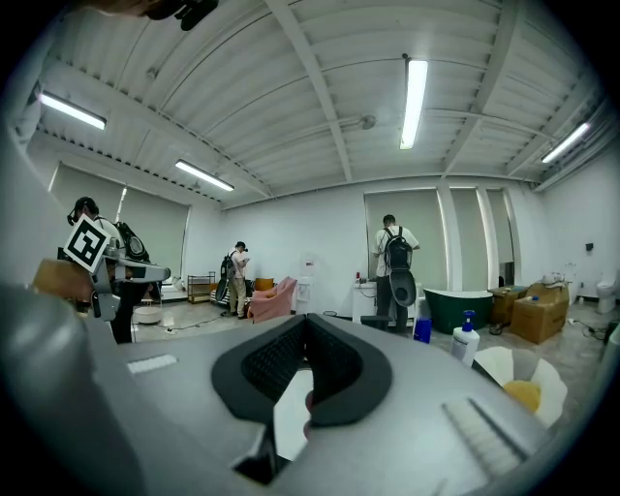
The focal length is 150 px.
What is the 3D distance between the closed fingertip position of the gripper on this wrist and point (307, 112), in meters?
2.09

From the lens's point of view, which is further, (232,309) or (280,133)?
(232,309)

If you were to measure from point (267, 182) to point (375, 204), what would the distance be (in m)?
2.31

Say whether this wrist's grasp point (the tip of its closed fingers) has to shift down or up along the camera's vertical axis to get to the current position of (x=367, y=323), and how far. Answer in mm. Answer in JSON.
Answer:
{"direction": "down", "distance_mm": 188}

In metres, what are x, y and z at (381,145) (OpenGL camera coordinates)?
(1.109, 1.517, -1.881)

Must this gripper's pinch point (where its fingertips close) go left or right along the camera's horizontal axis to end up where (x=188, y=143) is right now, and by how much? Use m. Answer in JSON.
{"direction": "left", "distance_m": 1.693}

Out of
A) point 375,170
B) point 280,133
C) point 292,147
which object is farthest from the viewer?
point 375,170

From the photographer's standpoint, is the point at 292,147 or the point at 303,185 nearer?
the point at 292,147

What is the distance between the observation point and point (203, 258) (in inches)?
138.43

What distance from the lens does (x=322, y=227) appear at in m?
2.95

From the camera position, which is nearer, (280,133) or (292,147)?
(280,133)

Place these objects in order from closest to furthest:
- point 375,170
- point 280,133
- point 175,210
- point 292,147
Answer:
point 280,133, point 292,147, point 375,170, point 175,210

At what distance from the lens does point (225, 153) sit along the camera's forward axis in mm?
1995

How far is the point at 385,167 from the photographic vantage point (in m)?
2.39

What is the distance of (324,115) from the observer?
1450 mm

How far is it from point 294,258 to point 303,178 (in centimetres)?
168.2

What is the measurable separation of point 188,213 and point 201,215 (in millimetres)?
375

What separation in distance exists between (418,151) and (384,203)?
114.4cm

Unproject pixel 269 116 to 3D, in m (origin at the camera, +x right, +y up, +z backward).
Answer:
(-0.483, 1.569, -1.438)

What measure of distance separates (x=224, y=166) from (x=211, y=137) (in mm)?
547

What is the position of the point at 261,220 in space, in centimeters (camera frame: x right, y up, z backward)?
(-119.7, 59.5, -353.5)

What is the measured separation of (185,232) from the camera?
10.185 feet

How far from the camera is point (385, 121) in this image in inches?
56.31

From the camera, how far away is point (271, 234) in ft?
11.01

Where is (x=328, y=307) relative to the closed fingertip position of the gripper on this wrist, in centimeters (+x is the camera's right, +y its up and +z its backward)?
(38.5, -115.9, -255.5)

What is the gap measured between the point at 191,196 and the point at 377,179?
4478mm

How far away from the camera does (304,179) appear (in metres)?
2.96
